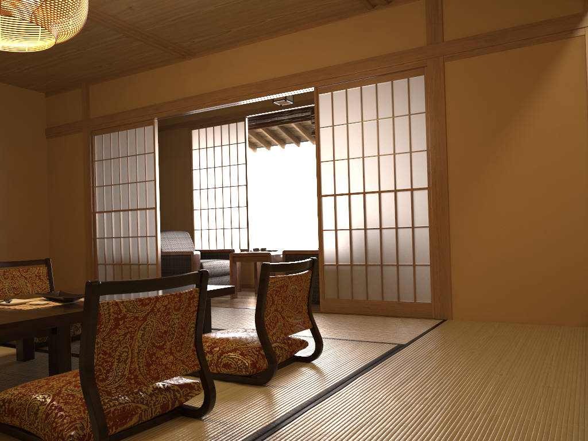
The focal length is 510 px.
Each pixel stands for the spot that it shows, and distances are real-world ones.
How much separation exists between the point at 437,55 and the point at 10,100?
15.7 feet

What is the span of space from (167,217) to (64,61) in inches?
113

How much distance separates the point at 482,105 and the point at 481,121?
0.11 m

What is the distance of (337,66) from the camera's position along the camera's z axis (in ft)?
14.0

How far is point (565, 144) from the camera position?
135 inches

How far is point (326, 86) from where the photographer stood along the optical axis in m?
4.36

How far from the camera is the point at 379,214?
412 cm

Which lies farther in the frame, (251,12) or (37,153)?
(37,153)

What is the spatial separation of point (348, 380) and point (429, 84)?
2.52 meters

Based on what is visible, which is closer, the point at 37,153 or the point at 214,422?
the point at 214,422

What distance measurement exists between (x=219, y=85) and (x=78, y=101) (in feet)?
6.78

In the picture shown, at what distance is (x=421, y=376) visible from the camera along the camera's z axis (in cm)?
233

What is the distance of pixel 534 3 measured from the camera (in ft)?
11.6

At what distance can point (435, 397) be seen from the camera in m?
2.03

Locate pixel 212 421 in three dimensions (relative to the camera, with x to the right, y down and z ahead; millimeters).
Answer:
(-292, 686, 1828)

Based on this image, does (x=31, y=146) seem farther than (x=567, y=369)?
Yes

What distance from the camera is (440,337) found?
3.17m

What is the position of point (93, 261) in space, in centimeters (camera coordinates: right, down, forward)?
(-229, 35, 583)

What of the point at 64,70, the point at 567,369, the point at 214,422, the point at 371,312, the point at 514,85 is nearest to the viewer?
the point at 214,422

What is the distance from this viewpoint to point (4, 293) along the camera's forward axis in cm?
359

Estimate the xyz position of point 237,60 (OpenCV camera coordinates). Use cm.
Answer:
(-53, -161, 480)

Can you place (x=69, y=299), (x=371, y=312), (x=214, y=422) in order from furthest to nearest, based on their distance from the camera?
(x=371, y=312) > (x=69, y=299) > (x=214, y=422)

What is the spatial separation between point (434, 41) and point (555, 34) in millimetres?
825
